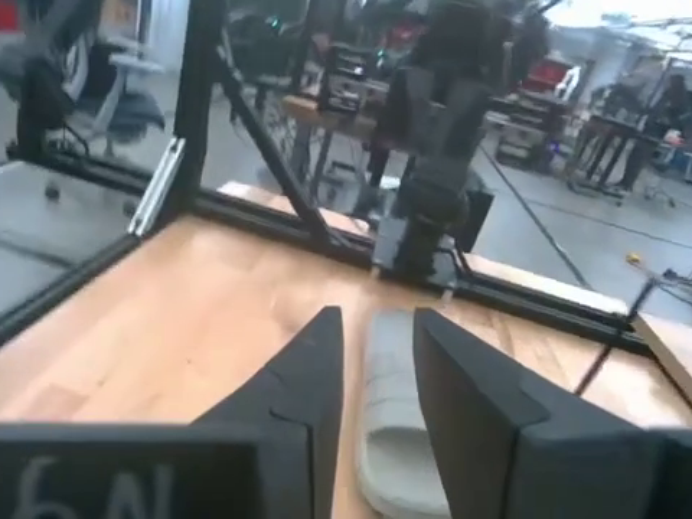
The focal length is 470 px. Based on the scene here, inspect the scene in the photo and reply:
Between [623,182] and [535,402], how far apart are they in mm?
5670

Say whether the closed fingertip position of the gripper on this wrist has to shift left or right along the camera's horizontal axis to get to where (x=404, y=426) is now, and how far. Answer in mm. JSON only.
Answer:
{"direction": "right", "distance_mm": 39}

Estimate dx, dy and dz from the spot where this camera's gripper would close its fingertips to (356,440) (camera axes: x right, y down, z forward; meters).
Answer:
(0.003, 0.131, 0.274)

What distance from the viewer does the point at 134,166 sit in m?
0.72

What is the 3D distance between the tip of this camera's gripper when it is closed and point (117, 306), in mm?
425

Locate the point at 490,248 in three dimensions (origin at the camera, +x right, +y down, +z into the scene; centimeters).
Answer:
(96.3, -7.4, 315.8)

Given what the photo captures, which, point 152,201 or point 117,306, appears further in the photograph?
point 152,201

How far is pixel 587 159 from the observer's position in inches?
194.18

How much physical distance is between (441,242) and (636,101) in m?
5.04

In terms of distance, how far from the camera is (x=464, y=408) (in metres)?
0.08

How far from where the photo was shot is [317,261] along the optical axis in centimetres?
67.4

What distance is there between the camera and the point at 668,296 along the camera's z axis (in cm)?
334.9

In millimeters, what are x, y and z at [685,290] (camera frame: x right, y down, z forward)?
(2480, 226, 3497)

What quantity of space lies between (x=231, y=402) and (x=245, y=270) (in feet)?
1.78

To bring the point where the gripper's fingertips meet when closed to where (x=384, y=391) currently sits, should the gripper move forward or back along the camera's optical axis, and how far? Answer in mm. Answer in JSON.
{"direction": "forward", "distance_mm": 273}

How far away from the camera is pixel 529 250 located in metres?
3.39

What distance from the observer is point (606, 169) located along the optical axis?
4916 mm

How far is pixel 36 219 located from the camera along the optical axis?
2115 millimetres

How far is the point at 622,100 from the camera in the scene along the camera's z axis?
15.308 ft

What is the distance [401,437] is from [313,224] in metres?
0.39

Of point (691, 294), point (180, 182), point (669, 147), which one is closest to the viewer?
point (180, 182)

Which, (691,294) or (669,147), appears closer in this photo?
(691,294)

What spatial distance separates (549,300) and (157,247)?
576 mm

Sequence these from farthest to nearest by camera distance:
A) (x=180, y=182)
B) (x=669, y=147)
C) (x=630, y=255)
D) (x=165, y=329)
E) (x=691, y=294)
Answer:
(x=669, y=147) → (x=630, y=255) → (x=691, y=294) → (x=180, y=182) → (x=165, y=329)

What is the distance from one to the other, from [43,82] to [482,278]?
703 millimetres

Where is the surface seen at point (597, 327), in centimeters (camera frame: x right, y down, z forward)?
(36.2, 9.8, 68.5)

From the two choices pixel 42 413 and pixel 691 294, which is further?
pixel 691 294
